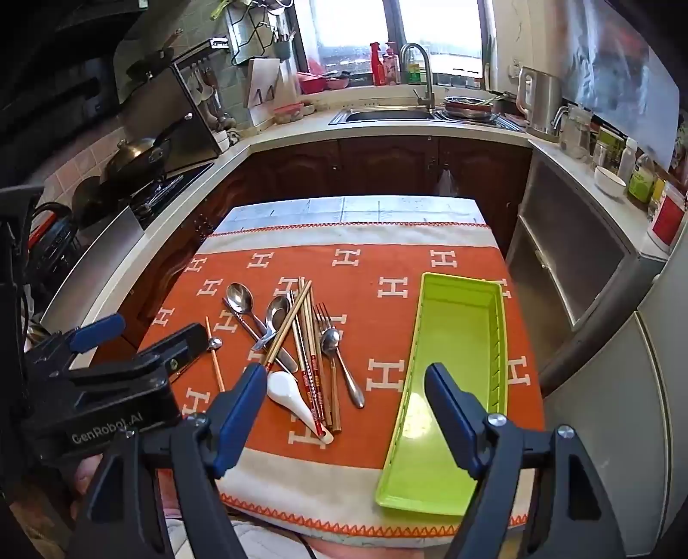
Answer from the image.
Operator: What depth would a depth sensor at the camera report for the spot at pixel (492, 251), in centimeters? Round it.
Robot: 44
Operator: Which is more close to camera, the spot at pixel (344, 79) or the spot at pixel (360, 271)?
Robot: spot at pixel (360, 271)
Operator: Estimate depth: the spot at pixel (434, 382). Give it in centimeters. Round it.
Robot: 11
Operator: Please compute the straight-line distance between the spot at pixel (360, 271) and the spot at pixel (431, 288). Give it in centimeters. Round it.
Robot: 13
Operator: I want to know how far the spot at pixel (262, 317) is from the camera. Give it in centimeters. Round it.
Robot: 41
